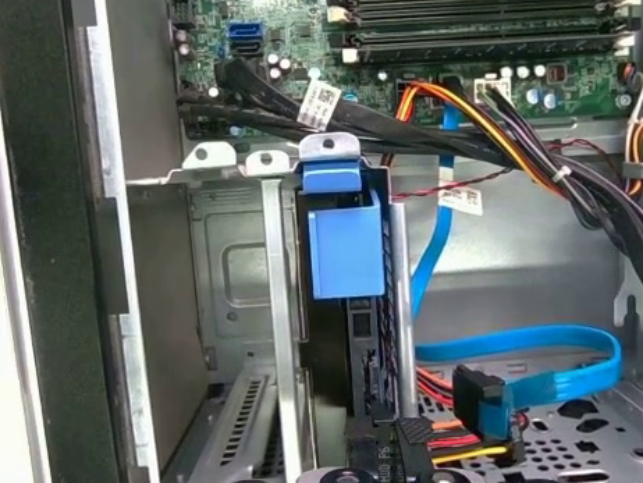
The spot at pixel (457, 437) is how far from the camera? ~17.0 cm.
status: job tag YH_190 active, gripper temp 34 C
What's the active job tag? YH_190
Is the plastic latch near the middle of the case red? No, the plastic latch near the middle is blue.
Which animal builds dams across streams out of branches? The beaver
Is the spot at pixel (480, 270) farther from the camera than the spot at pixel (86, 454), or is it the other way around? The spot at pixel (480, 270).
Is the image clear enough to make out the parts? Yes, it's fairly well lit and the main parts are clear, though fine detail is a bit soft.
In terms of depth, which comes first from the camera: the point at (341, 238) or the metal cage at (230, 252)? The point at (341, 238).
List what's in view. Computer case, green circuit board, cables, blue plastic latch, metal brackets
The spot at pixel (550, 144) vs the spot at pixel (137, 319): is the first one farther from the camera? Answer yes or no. Yes.
